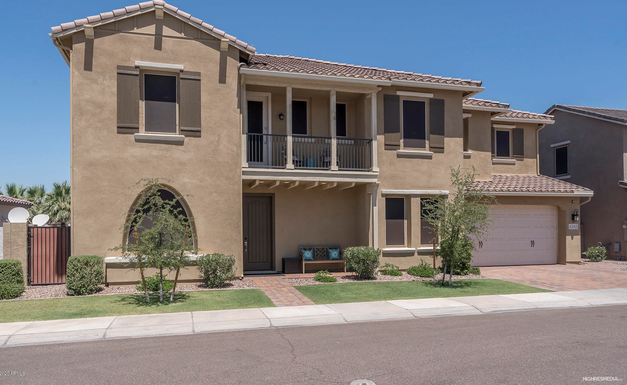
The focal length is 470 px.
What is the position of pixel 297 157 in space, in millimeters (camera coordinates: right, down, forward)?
(-543, -1207, 16250)

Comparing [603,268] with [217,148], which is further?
[603,268]

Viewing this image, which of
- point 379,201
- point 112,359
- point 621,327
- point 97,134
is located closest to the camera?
point 112,359

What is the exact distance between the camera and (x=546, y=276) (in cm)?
1605

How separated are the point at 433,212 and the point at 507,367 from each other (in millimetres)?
10348

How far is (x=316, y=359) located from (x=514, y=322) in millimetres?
4659

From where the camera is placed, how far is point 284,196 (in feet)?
53.9

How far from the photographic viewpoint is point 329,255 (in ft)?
54.0

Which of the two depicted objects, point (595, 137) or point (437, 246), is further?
point (595, 137)

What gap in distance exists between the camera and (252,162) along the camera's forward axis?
15805 millimetres

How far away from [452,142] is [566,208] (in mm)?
6332

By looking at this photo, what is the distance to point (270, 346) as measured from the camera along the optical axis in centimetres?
756

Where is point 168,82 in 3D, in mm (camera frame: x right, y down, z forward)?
(-4365, -3294, 14070)

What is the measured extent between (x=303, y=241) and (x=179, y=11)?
8.42m

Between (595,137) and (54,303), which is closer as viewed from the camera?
(54,303)

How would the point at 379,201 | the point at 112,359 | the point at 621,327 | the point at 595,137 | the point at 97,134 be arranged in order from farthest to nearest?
1. the point at 595,137
2. the point at 379,201
3. the point at 97,134
4. the point at 621,327
5. the point at 112,359

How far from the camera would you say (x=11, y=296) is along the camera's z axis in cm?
1141

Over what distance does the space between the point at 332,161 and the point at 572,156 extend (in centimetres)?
1552

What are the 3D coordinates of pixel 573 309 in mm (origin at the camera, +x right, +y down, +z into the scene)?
(6038, 2711, 10883)

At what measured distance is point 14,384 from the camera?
5730 mm

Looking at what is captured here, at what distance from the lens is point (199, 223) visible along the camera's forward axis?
14.0 m

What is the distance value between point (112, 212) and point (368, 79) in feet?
29.2

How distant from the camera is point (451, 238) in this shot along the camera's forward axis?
13.4 metres
